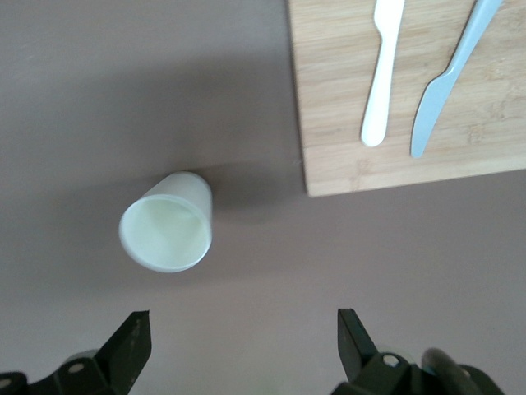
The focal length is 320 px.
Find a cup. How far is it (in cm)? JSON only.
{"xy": [165, 230], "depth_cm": 32.2}
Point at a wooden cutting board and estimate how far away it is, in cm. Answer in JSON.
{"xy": [477, 139], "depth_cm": 31.1}
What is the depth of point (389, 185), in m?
0.330
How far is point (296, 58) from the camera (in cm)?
27.7
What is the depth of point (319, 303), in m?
0.414
